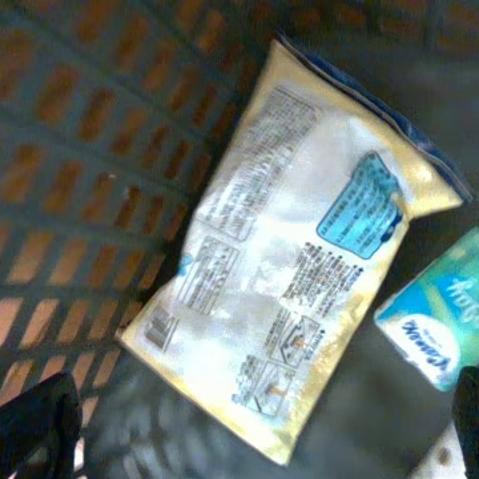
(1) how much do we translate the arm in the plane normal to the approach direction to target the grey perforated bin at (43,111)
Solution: Left 3.7 in, then up 1.7 in
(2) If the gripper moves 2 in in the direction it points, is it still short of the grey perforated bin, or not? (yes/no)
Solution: Yes
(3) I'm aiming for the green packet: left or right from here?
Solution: Right
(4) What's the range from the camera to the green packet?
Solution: 8.9 in
